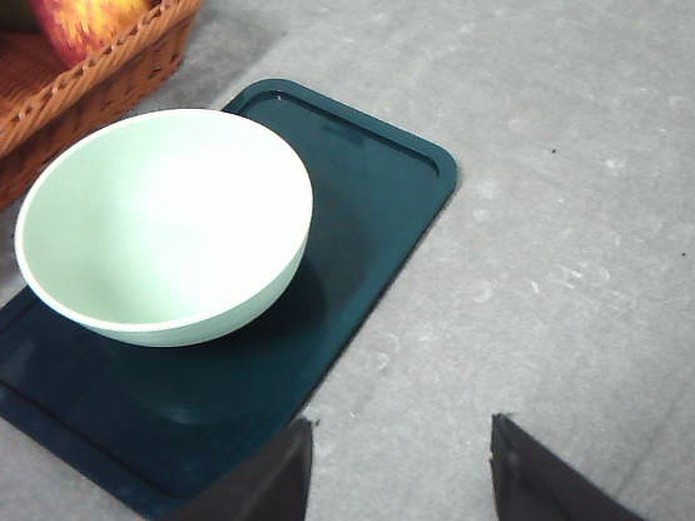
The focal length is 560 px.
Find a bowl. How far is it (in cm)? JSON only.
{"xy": [160, 232], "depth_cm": 32.1}
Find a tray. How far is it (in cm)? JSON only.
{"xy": [153, 422], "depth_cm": 27.5}
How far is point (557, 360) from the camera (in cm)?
30.6
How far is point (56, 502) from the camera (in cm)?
25.7
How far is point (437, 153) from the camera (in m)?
0.368
